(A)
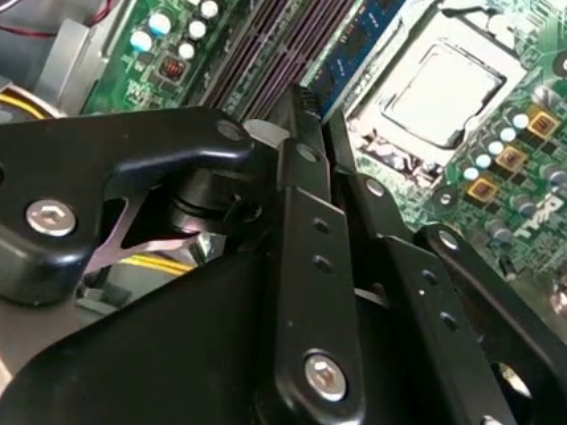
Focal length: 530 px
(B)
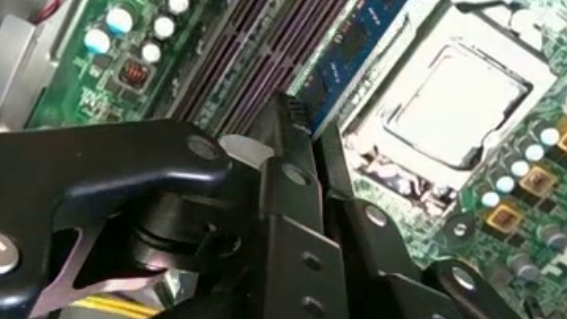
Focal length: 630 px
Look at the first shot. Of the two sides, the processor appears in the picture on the right.
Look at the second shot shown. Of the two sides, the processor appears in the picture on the right.
